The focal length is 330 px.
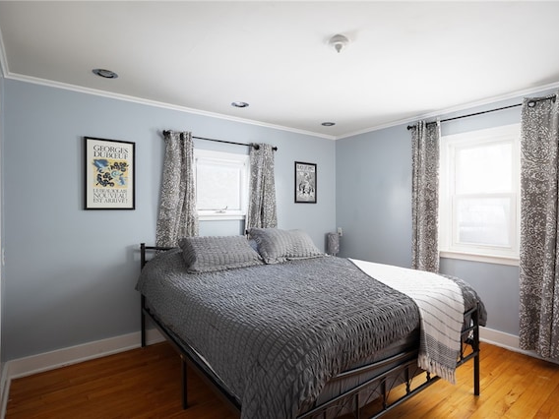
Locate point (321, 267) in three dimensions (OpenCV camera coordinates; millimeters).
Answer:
(380, 519, 2997)

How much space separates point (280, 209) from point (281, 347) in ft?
9.63

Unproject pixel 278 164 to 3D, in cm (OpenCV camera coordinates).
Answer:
(-2, -58, 428)

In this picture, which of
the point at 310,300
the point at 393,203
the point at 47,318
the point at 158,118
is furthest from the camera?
the point at 393,203

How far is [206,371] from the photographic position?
6.32ft

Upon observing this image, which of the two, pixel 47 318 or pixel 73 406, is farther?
pixel 47 318

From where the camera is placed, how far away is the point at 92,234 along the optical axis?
10.0 ft

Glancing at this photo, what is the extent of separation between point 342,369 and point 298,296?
0.57 meters

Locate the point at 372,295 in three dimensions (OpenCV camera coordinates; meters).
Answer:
(0.57, 0.53, 2.03)

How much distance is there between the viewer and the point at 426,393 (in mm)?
2343

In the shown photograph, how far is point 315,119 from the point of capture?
3960mm

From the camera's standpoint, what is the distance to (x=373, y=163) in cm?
431

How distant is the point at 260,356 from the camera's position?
4.78 ft

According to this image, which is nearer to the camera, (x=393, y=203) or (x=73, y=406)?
(x=73, y=406)

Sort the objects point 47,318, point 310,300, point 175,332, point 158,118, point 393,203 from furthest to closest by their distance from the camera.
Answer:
1. point 393,203
2. point 158,118
3. point 47,318
4. point 175,332
5. point 310,300

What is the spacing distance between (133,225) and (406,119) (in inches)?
127

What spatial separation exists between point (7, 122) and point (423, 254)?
4029 mm

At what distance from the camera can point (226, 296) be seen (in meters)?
2.10

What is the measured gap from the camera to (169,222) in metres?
3.39

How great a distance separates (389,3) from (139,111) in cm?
249

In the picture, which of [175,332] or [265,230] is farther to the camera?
[265,230]

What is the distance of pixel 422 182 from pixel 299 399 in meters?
2.96

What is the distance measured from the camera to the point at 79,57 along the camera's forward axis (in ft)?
7.89
